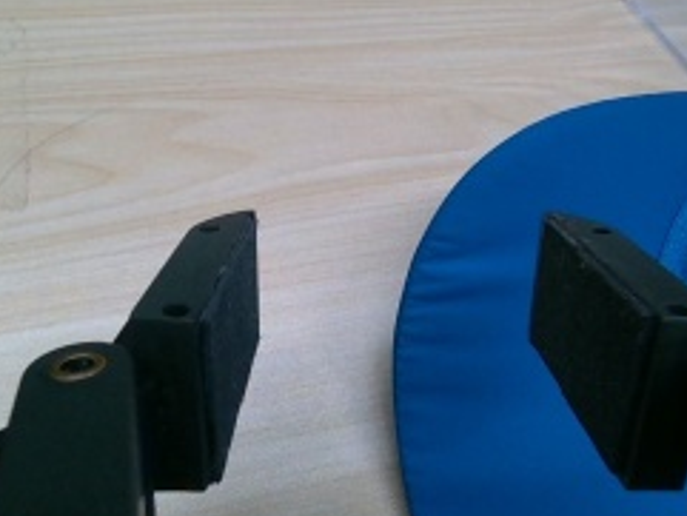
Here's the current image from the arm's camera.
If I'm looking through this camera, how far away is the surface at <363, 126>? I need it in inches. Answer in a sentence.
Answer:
The camera sees the surface at <363, 126> at a depth of 8.3 inches.
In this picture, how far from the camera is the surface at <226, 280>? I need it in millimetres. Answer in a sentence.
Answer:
The camera sees the surface at <226, 280> at a depth of 89 millimetres.
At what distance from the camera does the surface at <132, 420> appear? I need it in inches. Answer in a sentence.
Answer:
In this image, the depth of the surface at <132, 420> is roughly 2.5 inches.
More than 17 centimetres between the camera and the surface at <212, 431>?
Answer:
no
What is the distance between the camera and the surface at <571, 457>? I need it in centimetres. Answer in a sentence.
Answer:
From the viewpoint of this photo, the surface at <571, 457> is 14.6 centimetres away.
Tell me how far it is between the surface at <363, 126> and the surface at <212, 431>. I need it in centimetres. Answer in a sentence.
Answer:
The segment joining the surface at <363, 126> and the surface at <212, 431> has a length of 14.8 centimetres.
